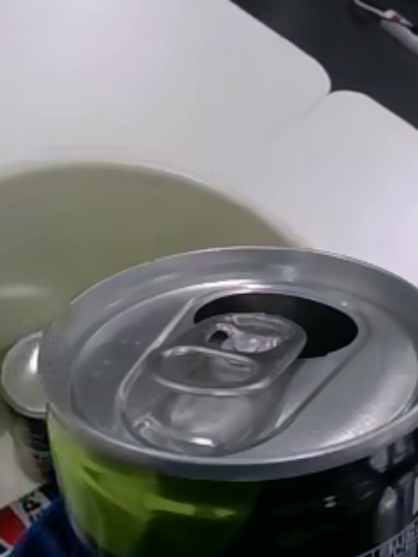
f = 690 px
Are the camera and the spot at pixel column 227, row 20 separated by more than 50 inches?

no

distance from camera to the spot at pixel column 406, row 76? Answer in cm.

205.1 centimetres

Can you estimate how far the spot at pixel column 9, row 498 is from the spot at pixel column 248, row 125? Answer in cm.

39.3 centimetres

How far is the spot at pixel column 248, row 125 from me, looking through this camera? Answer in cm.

65.8 centimetres

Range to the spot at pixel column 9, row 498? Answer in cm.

43.3 centimetres

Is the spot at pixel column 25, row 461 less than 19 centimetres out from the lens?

no

